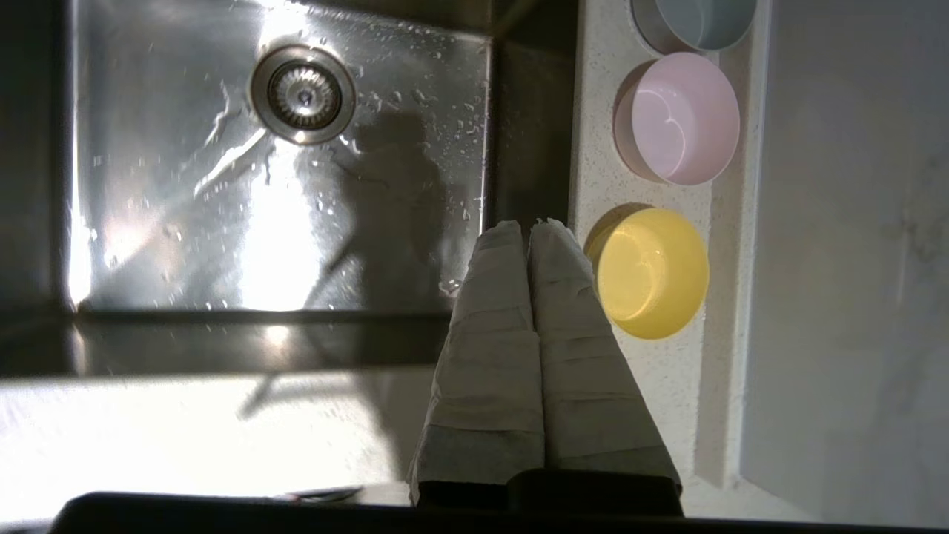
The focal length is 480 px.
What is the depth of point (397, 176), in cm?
61.0
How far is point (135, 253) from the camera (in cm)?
52.2
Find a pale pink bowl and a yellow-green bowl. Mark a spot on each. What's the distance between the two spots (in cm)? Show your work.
Pale pink bowl: pixel (677, 119), depth ≈ 46.5 cm
Yellow-green bowl: pixel (647, 253), depth ≈ 46.2 cm
Gap in the image plane ≈ 13.4 cm
Depth gap = 46.5 − 46.2 = 0.3 cm
Total distance = √(gap in the image plane² + depth gap²) = √(13.4² + 0.3²) = 13.4 cm
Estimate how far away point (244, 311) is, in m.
0.555
